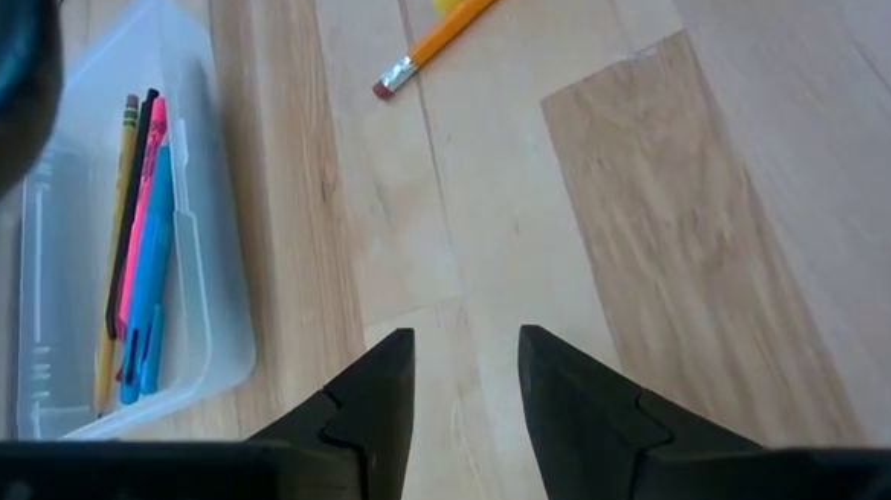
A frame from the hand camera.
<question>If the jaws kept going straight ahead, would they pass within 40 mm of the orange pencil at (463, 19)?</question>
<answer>nope</answer>
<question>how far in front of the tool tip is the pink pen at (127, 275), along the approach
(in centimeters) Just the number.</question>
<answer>14.2</answer>
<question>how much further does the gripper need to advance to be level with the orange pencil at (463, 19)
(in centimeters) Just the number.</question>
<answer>10.8</answer>
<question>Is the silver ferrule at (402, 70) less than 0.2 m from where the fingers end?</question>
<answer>yep</answer>
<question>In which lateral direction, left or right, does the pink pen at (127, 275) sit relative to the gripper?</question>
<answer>left</answer>
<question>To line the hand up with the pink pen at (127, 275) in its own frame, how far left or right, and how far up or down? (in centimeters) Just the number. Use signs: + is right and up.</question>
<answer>[-16.6, -3.6]</answer>
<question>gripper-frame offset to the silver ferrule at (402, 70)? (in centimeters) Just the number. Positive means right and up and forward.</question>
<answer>[-2.0, 6.2, 11.5]</answer>
